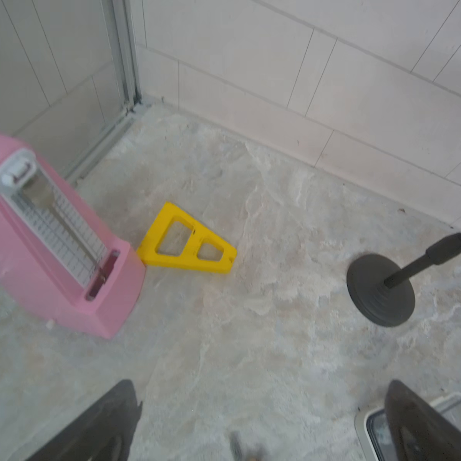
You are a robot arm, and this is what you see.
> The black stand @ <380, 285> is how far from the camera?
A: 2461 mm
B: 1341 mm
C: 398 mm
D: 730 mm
C
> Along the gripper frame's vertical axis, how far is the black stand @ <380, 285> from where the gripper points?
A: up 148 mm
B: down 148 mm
B
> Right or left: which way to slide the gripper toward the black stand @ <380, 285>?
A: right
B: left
A
